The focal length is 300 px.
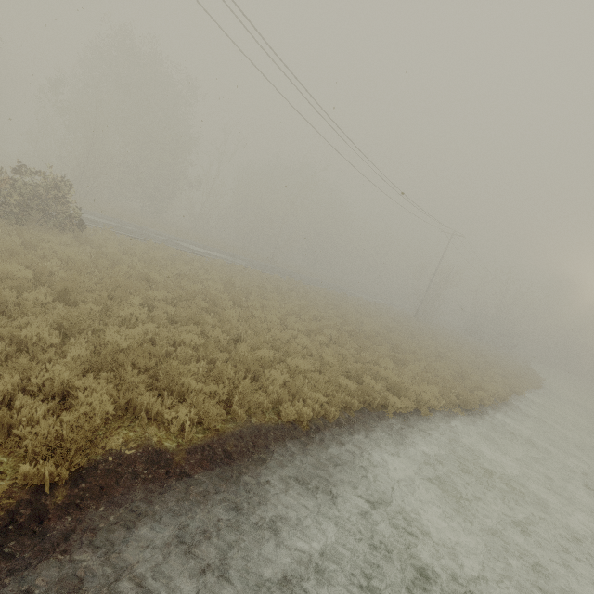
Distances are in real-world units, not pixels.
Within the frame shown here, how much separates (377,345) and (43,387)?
46.1 feet

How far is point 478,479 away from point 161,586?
7.92 m

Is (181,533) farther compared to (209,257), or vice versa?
(209,257)

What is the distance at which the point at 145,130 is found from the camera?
33281mm

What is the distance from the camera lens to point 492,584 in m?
4.86

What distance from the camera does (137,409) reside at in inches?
203

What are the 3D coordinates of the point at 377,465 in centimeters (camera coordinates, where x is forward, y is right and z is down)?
(661, 179, 375)

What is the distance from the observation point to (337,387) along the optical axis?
848cm

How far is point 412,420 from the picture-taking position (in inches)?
369

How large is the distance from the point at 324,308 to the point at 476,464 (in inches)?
521

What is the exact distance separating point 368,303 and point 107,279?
97.3 ft

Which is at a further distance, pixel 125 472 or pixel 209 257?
pixel 209 257

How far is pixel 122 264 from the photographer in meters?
12.9

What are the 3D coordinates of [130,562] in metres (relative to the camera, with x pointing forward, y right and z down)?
(3.23, -1.81, 2.89)

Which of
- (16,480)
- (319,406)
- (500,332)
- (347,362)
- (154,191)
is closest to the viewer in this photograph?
(16,480)

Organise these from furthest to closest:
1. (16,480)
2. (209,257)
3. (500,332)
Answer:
(500,332), (209,257), (16,480)

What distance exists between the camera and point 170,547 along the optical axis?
3.52 m

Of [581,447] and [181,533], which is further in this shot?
[581,447]

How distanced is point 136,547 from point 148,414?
213 centimetres

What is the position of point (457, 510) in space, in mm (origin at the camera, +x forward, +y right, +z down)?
(6336, 3415, 4544)

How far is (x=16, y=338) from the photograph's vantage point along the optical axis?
17.8ft
